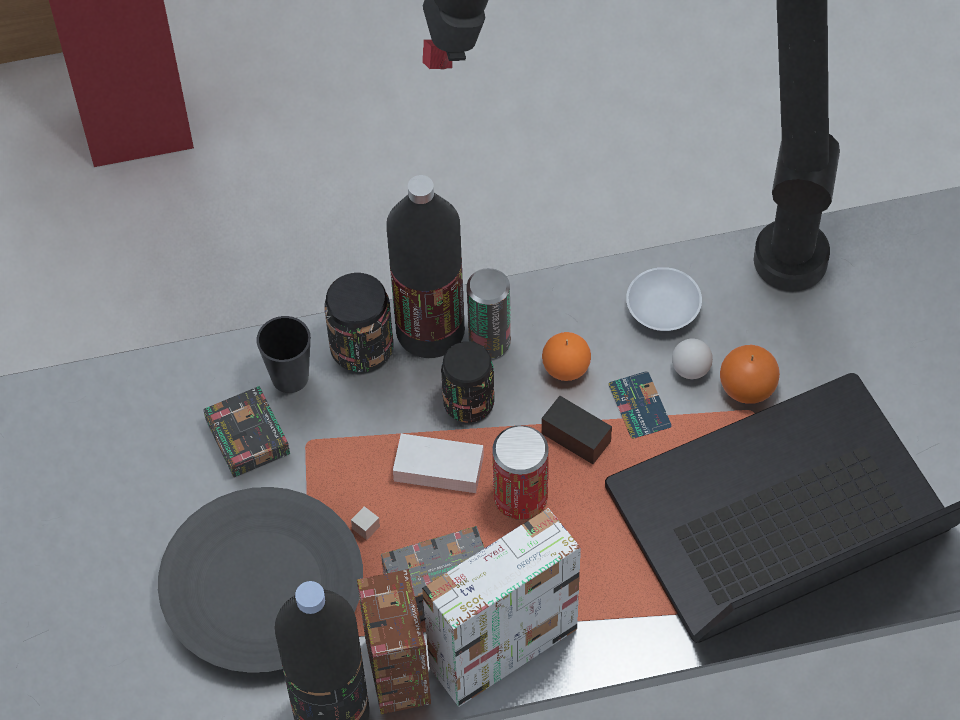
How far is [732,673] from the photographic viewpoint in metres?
3.602

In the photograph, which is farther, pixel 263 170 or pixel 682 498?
pixel 263 170

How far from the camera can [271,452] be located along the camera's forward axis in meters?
2.818

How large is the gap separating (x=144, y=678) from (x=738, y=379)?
2.623 ft

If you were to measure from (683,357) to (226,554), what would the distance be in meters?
0.611

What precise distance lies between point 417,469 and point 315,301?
1.225m

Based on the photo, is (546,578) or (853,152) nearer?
(546,578)

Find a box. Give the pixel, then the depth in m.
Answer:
(502, 606), 2.516 m

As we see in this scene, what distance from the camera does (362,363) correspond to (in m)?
2.878

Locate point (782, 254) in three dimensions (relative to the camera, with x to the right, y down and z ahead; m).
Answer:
(0.384, -0.134, 2.923)

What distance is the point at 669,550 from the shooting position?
108.22 inches

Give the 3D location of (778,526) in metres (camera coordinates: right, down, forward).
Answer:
(0.358, 0.200, 2.762)

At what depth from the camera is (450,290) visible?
2.799 m

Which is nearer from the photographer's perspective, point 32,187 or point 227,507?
point 227,507

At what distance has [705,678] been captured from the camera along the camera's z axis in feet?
11.807

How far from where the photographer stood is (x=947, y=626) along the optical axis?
3.638 metres

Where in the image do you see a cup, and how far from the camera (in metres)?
(285, 352), 2.892 metres

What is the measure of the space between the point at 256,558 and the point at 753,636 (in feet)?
1.962

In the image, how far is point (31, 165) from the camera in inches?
163.06
